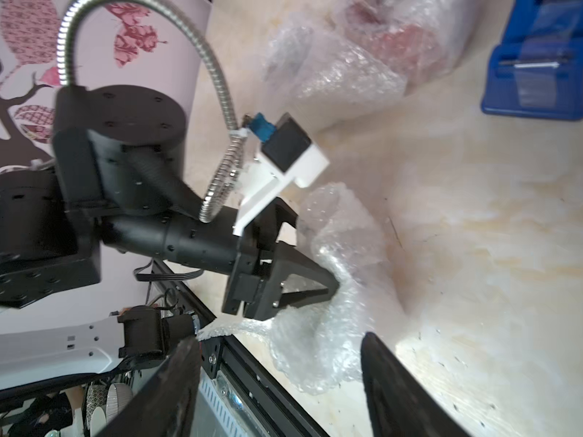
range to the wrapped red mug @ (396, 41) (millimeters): 194
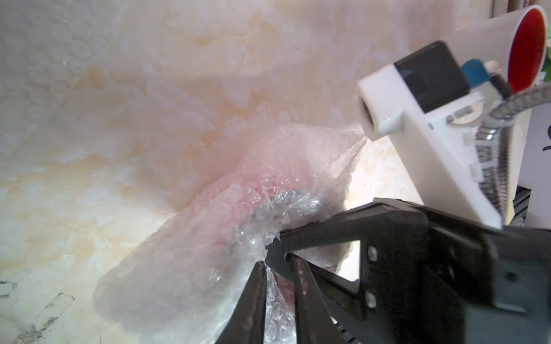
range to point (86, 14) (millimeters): 124
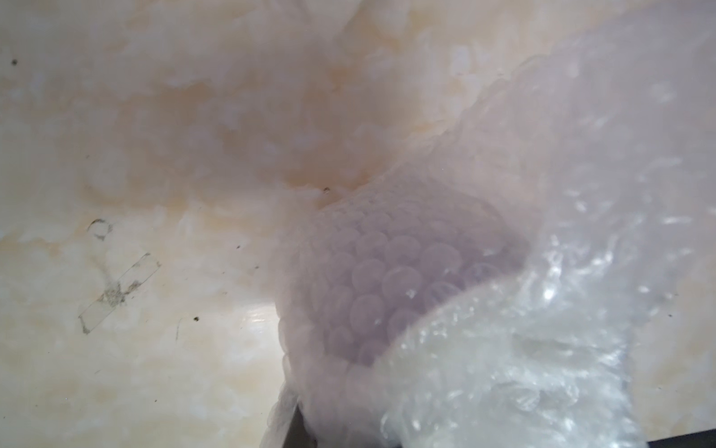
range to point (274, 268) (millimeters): 197
